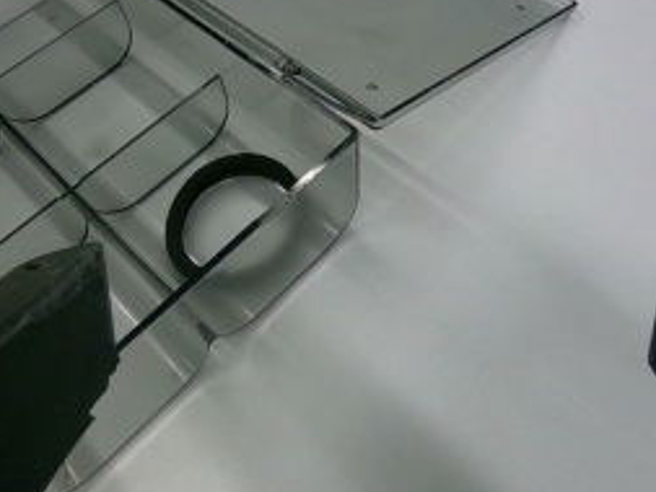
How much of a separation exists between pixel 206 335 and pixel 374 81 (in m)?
0.115

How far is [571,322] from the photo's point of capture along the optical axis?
162 millimetres

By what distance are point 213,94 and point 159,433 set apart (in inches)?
4.19

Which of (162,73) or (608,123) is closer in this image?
(608,123)

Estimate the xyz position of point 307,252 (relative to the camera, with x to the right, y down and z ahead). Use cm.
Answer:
(-0.6, 0.2, 16.7)

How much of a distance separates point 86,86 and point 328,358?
0.144 m

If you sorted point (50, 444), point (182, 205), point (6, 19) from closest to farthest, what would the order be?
point (50, 444) < point (182, 205) < point (6, 19)

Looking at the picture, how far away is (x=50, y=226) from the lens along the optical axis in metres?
0.190

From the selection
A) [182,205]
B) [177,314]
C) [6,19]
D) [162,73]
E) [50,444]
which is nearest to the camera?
[50,444]

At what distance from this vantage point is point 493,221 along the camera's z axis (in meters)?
0.179

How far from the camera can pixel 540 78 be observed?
204mm

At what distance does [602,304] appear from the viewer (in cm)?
16.4

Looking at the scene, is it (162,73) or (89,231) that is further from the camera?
(162,73)

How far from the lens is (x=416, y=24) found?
0.728 feet

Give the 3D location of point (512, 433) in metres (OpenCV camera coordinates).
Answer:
(0.049, 0.050, 0.150)

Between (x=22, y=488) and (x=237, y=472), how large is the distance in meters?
0.094

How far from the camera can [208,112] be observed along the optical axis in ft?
0.623

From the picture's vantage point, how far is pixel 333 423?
15.5 cm

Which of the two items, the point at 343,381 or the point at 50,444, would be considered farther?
the point at 343,381

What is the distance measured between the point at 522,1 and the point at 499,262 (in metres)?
0.118

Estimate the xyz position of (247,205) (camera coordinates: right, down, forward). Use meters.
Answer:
(-0.026, -0.013, 0.186)

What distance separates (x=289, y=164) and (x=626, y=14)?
14.6 centimetres

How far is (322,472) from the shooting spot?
0.492 ft
